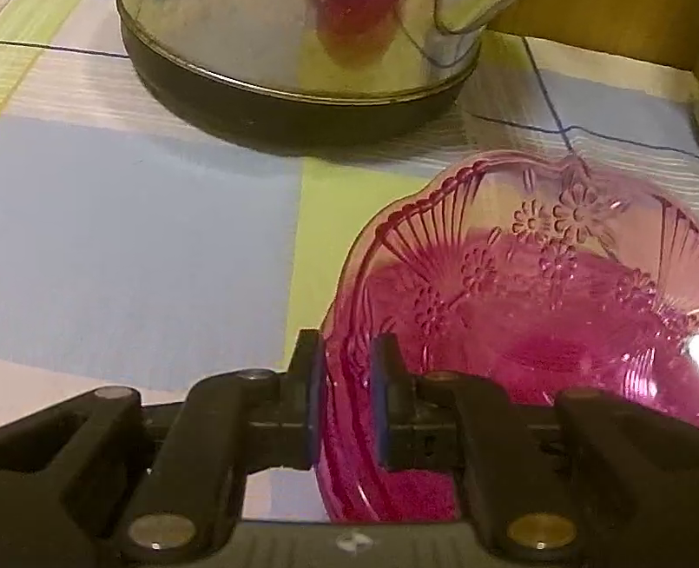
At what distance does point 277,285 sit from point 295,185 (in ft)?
0.210

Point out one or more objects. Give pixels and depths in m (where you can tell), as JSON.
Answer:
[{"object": "checked tablecloth", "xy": [66, 247], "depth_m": 0.256}, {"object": "pink see-through bowl", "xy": [552, 325]}]

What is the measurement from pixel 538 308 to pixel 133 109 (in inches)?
9.08

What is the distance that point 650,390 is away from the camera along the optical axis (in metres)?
0.210

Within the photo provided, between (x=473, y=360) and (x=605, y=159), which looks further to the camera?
(x=605, y=159)

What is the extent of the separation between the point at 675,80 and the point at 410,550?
52.8 cm

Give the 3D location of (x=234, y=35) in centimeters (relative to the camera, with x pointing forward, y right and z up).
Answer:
(27.8, -5.3, 11.3)

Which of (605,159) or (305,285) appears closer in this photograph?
(305,285)

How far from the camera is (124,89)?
1.091 feet

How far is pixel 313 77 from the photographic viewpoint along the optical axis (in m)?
0.290

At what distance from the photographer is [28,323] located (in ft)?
0.750

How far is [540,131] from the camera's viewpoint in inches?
15.22

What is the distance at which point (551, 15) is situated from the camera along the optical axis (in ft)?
1.517

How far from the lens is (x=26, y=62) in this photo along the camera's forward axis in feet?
1.087

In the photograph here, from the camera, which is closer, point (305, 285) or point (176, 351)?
point (176, 351)

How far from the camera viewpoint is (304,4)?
0.265m

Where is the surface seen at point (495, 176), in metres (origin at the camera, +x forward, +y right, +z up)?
(0.214, 0.050, 0.036)

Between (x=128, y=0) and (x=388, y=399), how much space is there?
0.919 ft
